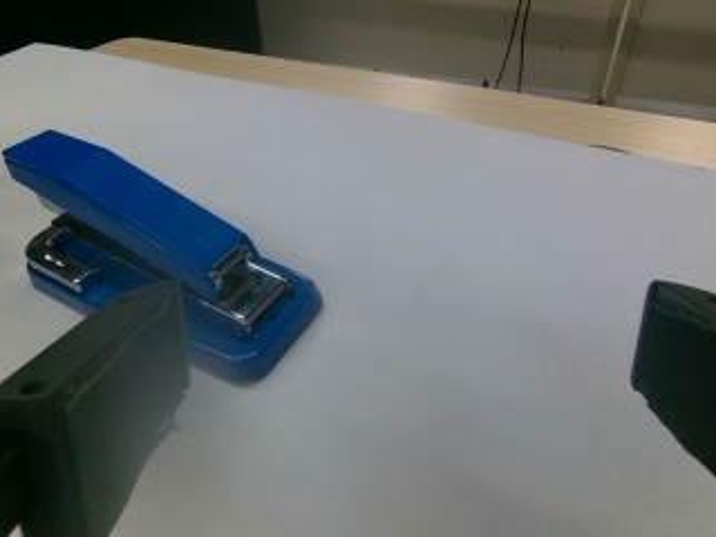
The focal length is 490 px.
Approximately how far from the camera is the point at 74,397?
5.7 centimetres

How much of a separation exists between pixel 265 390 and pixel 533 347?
3.73 inches

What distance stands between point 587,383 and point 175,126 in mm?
291

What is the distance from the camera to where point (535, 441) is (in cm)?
14.5

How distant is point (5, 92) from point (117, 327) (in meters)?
0.441

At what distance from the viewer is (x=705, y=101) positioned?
115.5cm

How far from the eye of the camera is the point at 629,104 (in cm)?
123.7

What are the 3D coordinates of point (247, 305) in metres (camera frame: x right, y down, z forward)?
(-0.039, 0.013, 0.172)

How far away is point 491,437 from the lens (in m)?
0.147

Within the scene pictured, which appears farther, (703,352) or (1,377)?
(1,377)

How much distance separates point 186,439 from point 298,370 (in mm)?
42

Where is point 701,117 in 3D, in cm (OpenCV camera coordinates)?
(84.5, -37.2, 117.6)

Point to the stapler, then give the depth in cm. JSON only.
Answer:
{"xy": [135, 224], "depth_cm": 17.0}

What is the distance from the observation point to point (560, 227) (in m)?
0.217

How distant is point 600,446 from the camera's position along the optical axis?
0.468 ft

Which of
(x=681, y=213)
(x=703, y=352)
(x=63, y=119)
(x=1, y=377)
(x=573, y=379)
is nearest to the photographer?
(x=703, y=352)

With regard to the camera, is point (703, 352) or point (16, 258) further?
point (16, 258)

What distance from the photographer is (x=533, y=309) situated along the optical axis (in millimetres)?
184
